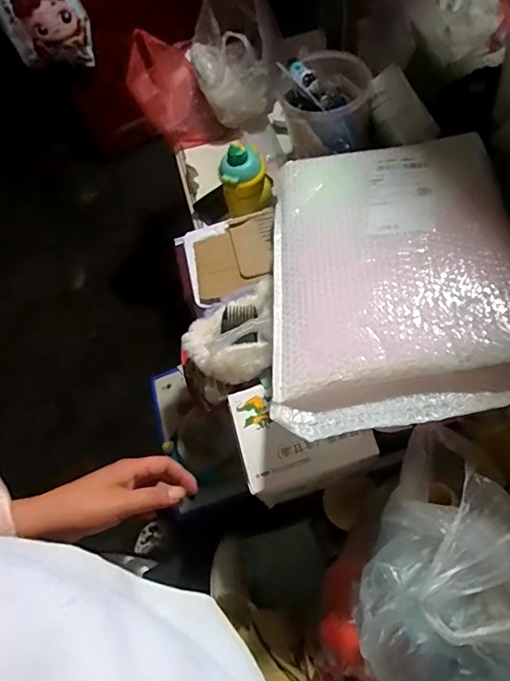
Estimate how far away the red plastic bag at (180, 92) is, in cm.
94.5
